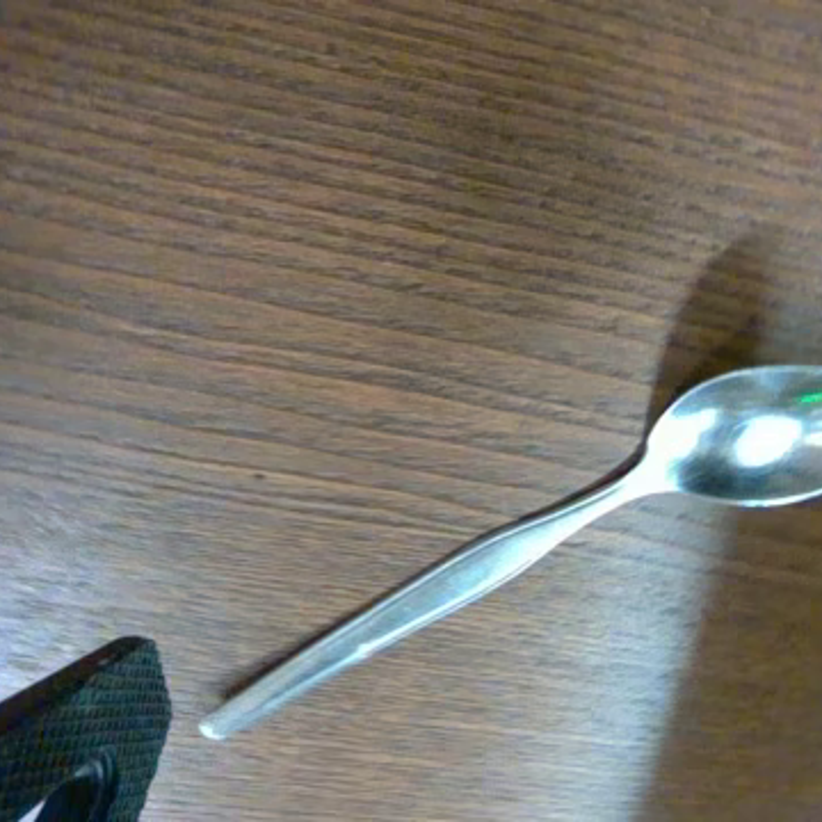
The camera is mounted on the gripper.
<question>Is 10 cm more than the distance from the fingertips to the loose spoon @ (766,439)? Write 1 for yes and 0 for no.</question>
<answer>1</answer>
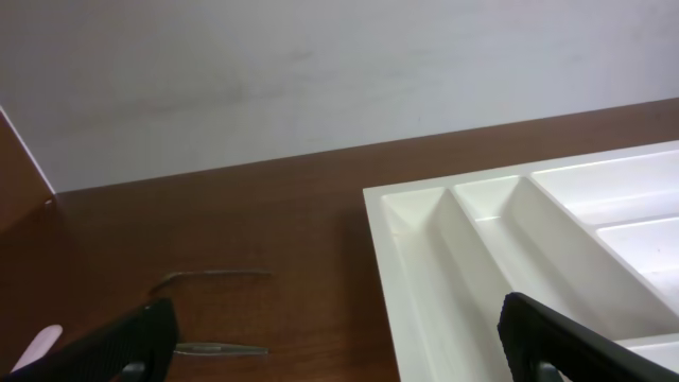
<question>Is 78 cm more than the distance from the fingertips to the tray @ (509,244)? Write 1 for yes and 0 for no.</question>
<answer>1</answer>
